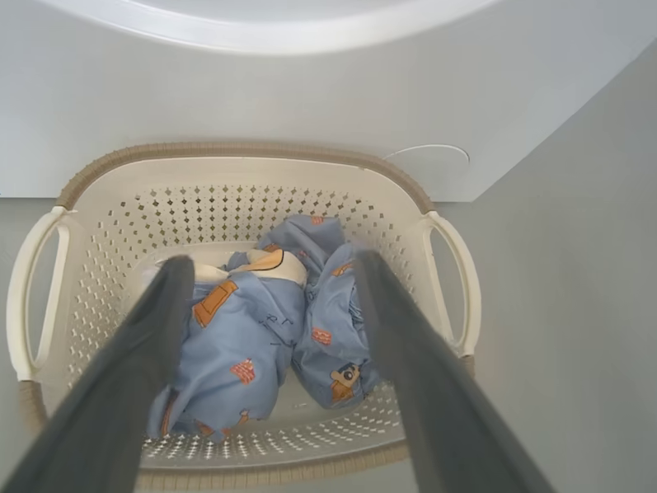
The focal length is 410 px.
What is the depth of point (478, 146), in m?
0.375
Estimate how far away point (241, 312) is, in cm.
28.1
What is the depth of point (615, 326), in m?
0.454
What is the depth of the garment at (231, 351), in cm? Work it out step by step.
True span ≈ 13.3 cm
Edge pixels: (205, 434), (264, 251)
Span in pixels = √((264 - 205)² + (434 - 251)²) = 192 px
Depth = focal length × true span / span in pixels = 410 × 13.3 / 192 = 28.4 cm
